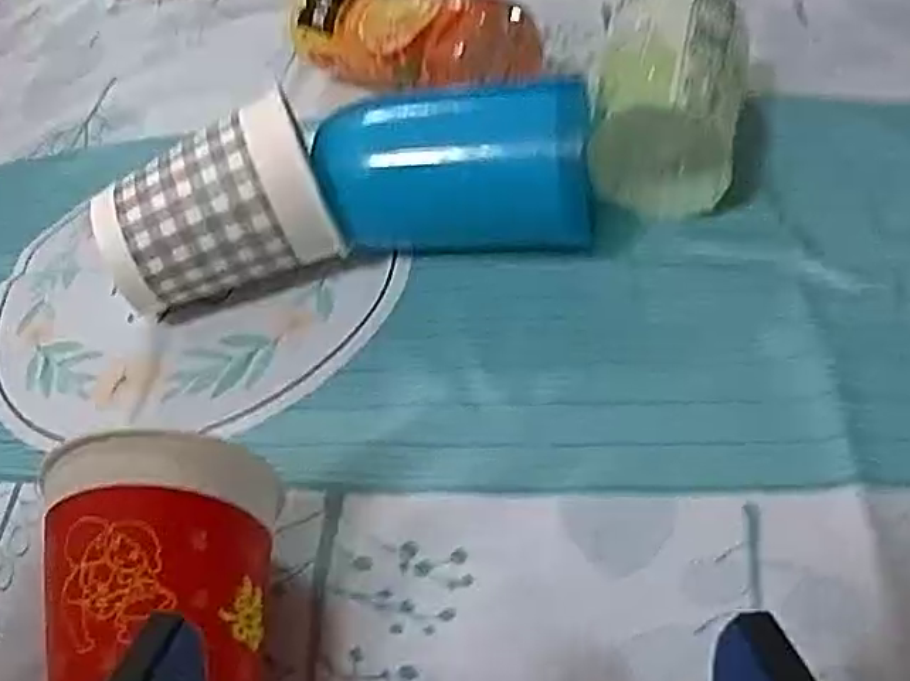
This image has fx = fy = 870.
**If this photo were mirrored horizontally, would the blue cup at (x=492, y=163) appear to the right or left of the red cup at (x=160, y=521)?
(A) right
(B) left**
(B) left

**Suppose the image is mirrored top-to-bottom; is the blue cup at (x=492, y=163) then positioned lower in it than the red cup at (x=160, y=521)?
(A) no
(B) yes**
(B) yes

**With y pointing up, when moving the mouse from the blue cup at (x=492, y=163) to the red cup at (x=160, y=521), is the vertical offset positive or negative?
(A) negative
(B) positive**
(A) negative

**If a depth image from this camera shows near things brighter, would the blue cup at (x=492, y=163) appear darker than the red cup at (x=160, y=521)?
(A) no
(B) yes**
(B) yes

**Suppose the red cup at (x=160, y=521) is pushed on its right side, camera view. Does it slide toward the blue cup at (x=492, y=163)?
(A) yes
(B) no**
(B) no

